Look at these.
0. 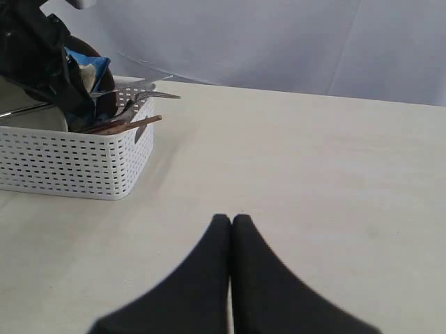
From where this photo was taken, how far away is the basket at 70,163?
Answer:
381 mm.
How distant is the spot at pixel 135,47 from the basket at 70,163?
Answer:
736 mm.
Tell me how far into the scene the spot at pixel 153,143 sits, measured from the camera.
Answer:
520 mm.
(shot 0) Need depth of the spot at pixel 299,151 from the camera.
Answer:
521 mm.
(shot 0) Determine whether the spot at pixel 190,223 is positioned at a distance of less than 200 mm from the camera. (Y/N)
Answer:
N.
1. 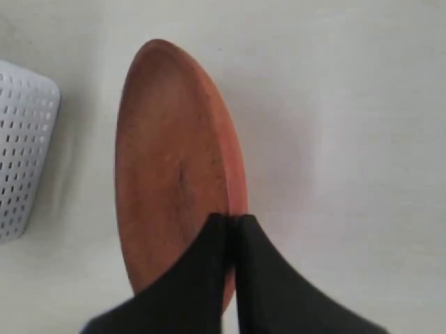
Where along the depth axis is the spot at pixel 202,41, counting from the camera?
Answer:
235 mm.
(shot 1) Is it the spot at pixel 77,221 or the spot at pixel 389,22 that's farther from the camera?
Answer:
The spot at pixel 77,221.
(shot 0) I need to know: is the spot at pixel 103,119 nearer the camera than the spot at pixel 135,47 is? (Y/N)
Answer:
Y.
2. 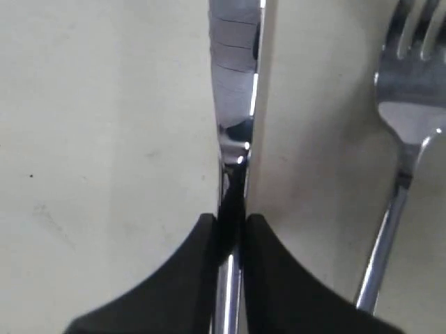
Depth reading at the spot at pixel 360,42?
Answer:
109 mm.
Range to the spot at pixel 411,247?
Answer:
123 mm.
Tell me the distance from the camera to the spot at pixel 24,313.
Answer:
179 mm.
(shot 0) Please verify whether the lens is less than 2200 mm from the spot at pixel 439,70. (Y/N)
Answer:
Y.
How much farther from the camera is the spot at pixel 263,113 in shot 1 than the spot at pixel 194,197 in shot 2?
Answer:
89 mm.
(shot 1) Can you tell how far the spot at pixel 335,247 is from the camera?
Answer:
218 mm.
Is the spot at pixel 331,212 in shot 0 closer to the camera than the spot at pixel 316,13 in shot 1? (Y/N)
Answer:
N.
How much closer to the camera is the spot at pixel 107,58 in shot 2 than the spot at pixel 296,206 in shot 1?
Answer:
92 mm.
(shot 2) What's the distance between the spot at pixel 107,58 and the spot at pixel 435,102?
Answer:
114 mm.
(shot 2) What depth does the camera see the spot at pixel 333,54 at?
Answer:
112 mm.
